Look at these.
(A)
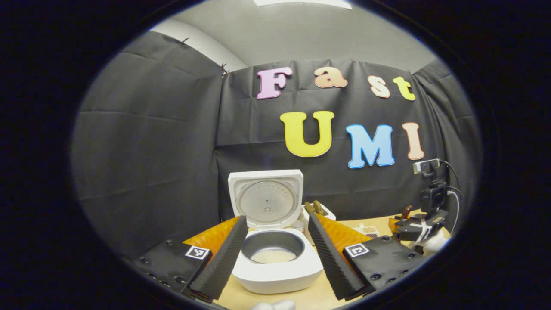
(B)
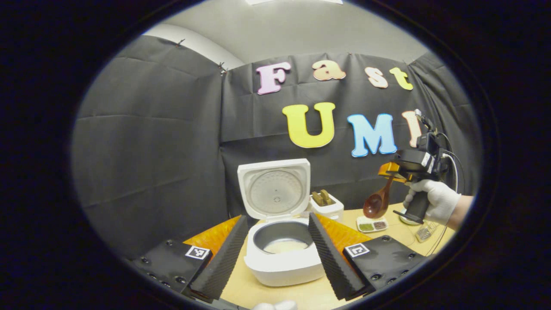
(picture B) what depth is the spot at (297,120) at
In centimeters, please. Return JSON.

{"estimate_cm": 89.8}

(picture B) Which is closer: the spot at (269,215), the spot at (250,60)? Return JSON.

{"estimate": "spot at (269,215)"}

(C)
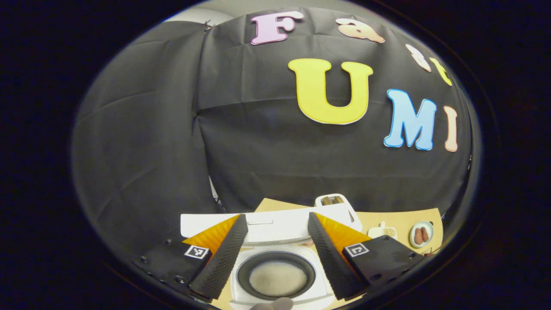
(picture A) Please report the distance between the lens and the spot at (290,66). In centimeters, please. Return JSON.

{"estimate_cm": 94.9}

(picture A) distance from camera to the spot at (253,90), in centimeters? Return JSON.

{"estimate_cm": 99.4}

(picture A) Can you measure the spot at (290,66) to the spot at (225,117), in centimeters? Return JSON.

{"estimate_cm": 75.7}

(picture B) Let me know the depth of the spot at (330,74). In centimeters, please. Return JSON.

{"estimate_cm": 83.1}

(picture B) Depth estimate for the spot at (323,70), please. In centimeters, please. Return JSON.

{"estimate_cm": 84.6}

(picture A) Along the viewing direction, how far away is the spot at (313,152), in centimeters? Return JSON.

{"estimate_cm": 86.9}

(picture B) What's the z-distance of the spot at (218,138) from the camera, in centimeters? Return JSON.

{"estimate_cm": 103.1}

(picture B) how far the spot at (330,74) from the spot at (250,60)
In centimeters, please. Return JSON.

{"estimate_cm": 247.7}

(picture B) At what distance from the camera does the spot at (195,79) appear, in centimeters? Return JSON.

{"estimate_cm": 77.3}

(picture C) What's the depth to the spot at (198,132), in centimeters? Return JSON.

{"estimate_cm": 66.7}

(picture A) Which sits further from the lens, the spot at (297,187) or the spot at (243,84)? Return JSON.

{"estimate": "spot at (243,84)"}

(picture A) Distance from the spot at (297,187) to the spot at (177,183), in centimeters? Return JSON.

{"estimate_cm": 71.5}

